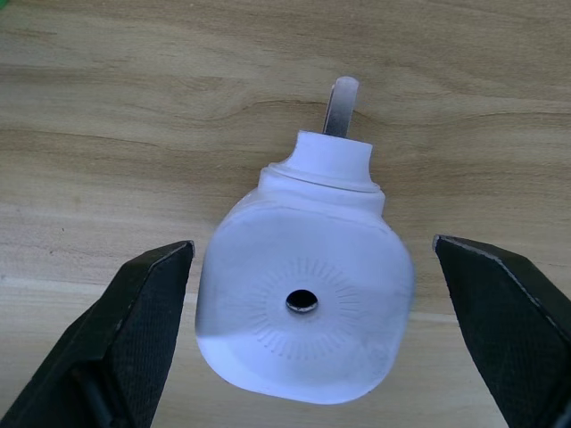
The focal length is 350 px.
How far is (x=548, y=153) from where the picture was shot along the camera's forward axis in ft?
0.364

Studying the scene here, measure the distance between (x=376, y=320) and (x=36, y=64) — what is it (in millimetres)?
125

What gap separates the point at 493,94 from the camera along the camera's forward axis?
0.106 meters

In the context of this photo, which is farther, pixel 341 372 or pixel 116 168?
pixel 116 168

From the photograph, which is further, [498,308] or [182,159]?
[182,159]

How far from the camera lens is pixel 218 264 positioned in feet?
0.283

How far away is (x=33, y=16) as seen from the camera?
103 mm

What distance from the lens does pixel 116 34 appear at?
103mm

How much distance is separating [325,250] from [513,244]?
0.252ft

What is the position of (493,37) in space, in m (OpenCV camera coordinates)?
(0.062, -0.052, 0.102)

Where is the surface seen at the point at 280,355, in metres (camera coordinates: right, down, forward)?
(-0.001, 0.037, 0.089)

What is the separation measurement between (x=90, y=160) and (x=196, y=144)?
0.035 m

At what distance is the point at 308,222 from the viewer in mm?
83

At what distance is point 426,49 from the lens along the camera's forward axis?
0.103 m

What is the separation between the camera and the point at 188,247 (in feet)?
0.318

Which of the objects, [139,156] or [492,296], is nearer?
[492,296]

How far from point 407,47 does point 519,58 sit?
0.035 m

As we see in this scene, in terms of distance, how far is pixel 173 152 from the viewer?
111mm

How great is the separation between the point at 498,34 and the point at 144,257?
117 mm

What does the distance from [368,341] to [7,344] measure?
0.433 feet

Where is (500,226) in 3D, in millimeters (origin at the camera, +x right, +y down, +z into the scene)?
(72, 5, 116)
